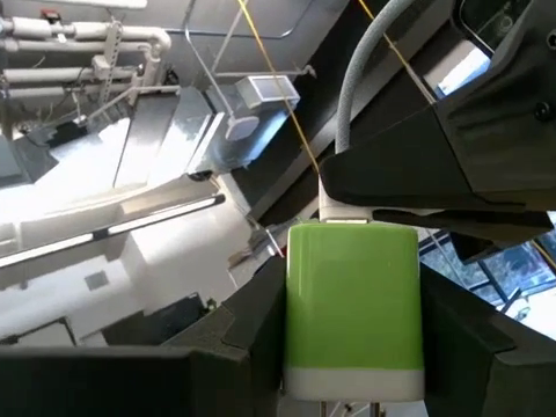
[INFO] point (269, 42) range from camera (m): 3.19
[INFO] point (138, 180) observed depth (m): 3.61
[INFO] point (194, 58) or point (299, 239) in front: point (299, 239)
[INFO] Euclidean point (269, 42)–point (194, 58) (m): 0.65
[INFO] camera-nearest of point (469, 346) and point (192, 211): point (469, 346)
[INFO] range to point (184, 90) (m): 3.21
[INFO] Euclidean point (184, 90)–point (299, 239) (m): 3.37
